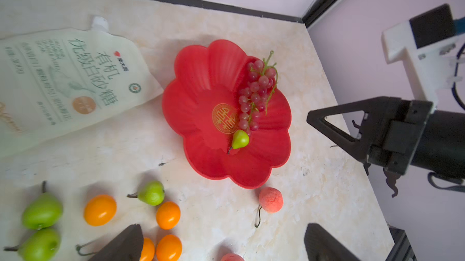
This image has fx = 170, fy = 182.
**Relative to the white pouch, is steering to the right a move away from or toward it? Answer in JSON.**
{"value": "away from"}

**If they were matching objects, which would take up more pixels in this wrist-camera shot, the gold emblem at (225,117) or the white pouch? Answer in JSON.**
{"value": "the white pouch"}

**If the photo is flipped horizontally, on which side of the gold emblem would the white pouch appear: left or right? Answer in JSON.**
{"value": "right"}

